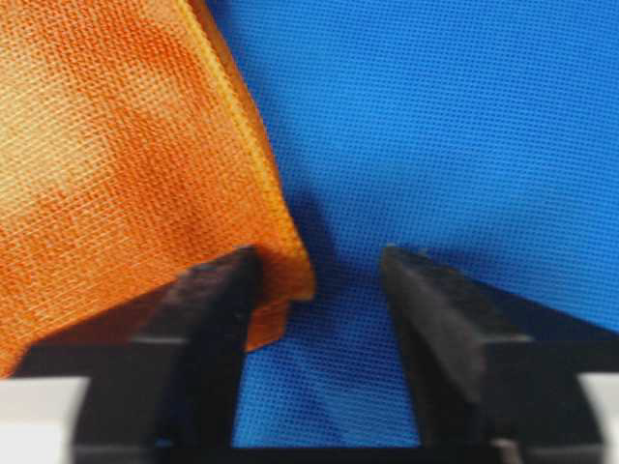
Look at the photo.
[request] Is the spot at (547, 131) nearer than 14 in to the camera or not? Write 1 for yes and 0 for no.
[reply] 1
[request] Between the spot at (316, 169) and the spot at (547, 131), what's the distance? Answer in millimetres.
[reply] 65 mm.
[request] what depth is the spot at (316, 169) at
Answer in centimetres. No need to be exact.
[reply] 17 cm.
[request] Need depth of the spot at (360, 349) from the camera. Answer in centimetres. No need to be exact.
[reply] 17 cm.
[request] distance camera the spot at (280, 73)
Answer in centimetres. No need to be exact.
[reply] 18 cm.
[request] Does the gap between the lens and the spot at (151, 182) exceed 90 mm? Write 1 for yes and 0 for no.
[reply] 1
